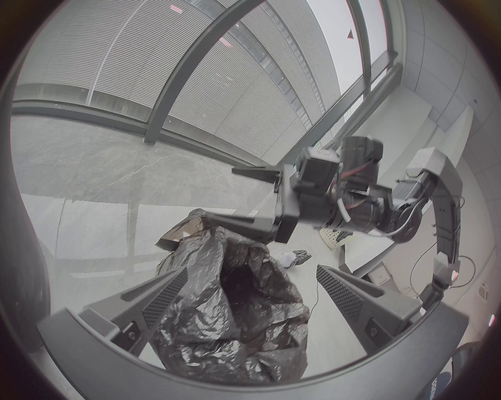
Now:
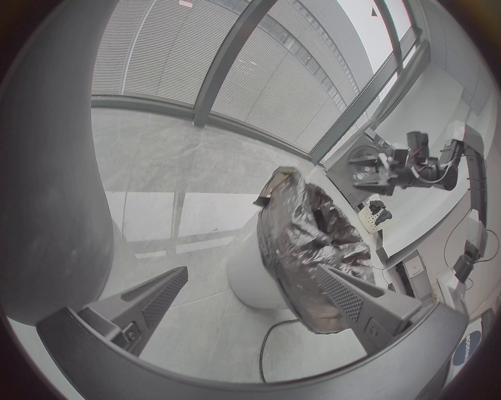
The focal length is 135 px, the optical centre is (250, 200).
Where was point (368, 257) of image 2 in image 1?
[304, 321]
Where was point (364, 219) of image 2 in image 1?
[325, 236]
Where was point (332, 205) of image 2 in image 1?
[265, 257]
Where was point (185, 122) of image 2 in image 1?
[135, 138]
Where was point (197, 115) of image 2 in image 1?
[148, 131]
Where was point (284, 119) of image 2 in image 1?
[245, 138]
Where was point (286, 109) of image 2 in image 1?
[247, 128]
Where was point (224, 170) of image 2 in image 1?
[166, 197]
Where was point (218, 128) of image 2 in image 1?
[171, 146]
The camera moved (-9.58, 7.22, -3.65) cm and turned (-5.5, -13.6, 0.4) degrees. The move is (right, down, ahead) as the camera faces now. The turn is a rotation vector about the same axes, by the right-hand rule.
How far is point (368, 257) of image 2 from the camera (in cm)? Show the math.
Same point in image 1: (304, 321)
Lens distortion: too large to triangulate
Estimated depth ≈ 19.4 cm
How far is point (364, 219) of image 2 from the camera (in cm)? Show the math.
Same point in image 1: (325, 236)
Lens distortion: too large to triangulate
Estimated depth ≈ 122.3 cm
